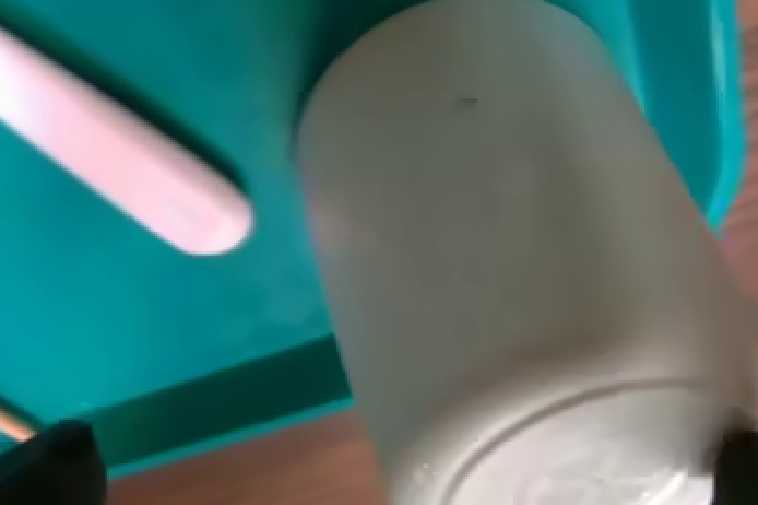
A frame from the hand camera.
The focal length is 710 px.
[request] To get my fingers lined up with the white cup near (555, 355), which way and how far do I move sideways? Answer in cm.
[reply] right 1.9 cm
[request] How far is the white cup displaced vertically from the end effector's aim, in the end effector frame? Answer in cm.
[reply] up 1.8 cm
[request] Estimate the distance between the camera and the white cup.
(1) 5.2 cm
(2) 8.6 cm
[reply] (2) 8.6 cm
